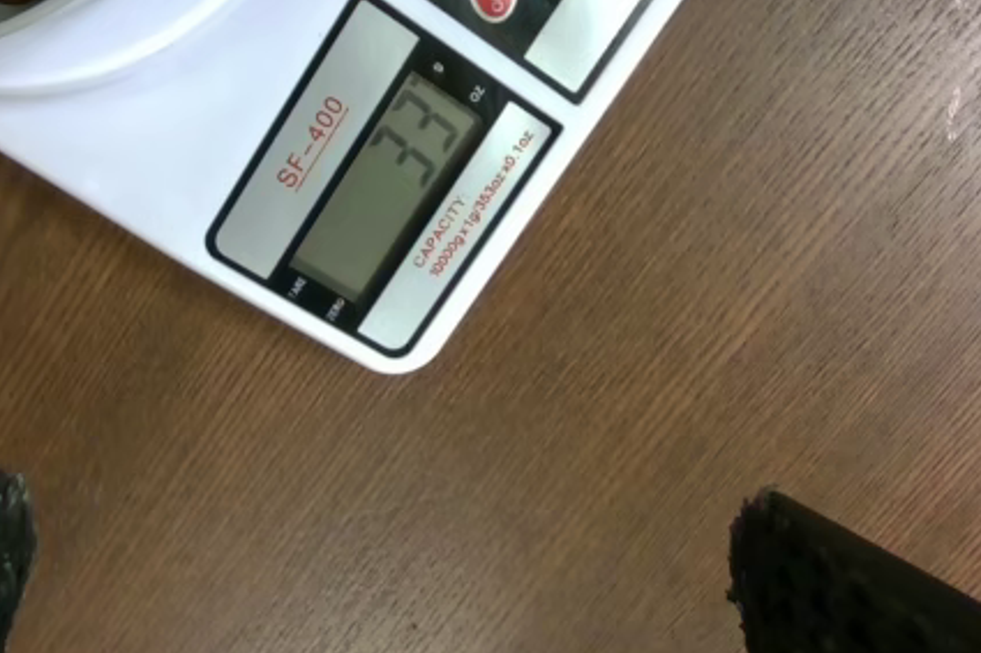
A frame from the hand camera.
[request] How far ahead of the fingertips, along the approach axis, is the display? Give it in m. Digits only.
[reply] 0.093
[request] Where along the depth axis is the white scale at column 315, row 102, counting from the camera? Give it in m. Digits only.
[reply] 0.166
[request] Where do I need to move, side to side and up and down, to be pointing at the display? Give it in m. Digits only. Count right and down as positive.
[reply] 0.002, -0.017
